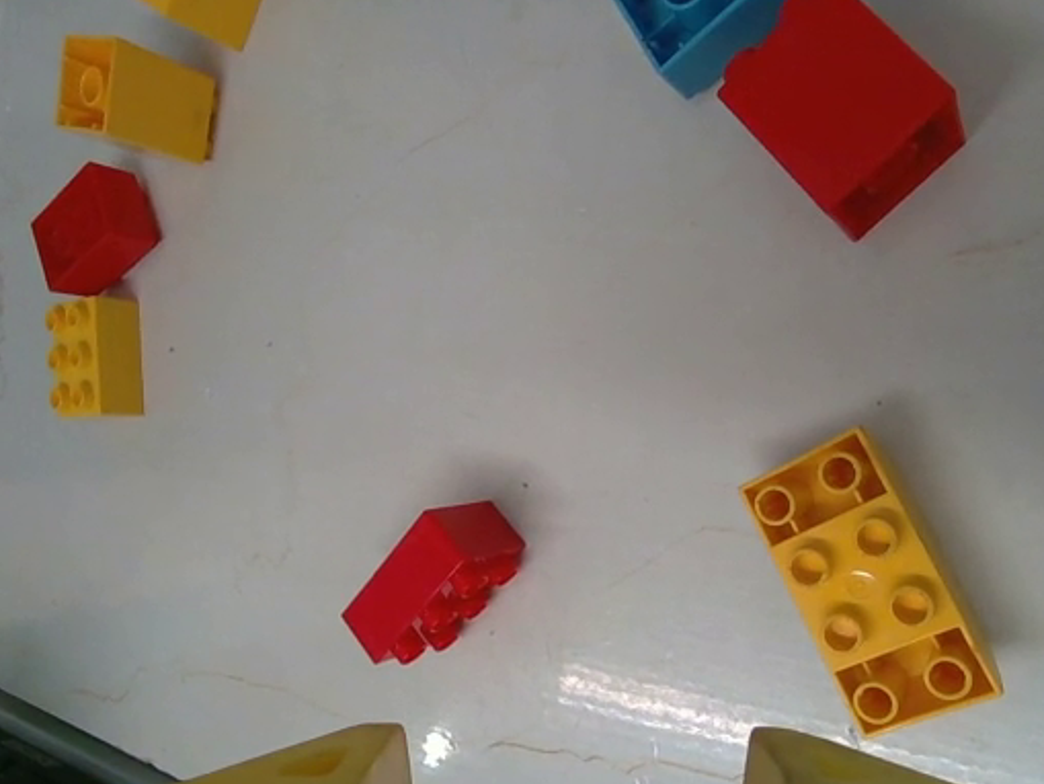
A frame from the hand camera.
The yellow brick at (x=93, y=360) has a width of 3.6 cm.
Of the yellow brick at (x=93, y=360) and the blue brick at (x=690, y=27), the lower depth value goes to the blue brick.
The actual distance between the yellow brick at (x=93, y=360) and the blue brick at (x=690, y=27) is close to 26.2 cm.
